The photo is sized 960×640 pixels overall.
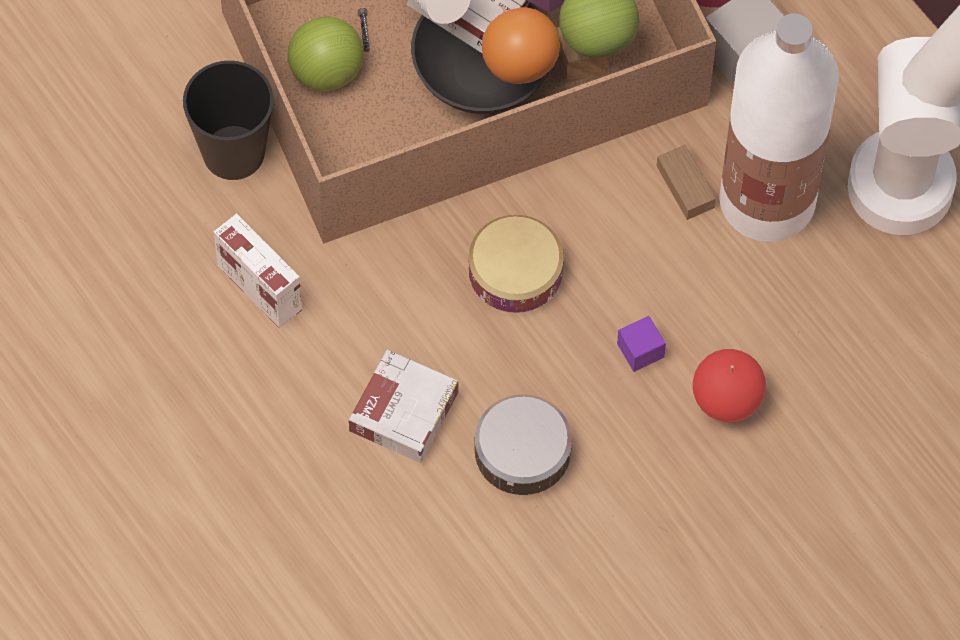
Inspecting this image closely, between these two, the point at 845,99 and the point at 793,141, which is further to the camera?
the point at 845,99

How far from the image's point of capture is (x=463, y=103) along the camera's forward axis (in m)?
3.62

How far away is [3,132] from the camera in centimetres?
361.8

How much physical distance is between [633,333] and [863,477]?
23.9cm

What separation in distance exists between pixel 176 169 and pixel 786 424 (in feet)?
1.98

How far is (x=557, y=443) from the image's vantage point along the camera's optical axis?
345.0 centimetres

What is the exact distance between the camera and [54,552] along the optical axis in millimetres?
3441

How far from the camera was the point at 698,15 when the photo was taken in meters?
3.54

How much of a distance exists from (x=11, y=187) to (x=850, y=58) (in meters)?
0.78

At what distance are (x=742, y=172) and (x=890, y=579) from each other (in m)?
0.38

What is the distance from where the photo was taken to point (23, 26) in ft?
12.03

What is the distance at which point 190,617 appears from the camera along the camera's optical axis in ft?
11.21

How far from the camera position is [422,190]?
11.668 ft

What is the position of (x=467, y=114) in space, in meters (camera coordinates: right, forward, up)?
(-0.011, 3.626, 0.189)

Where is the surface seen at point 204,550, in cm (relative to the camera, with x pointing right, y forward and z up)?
(-24.0, 344.3, -20.1)
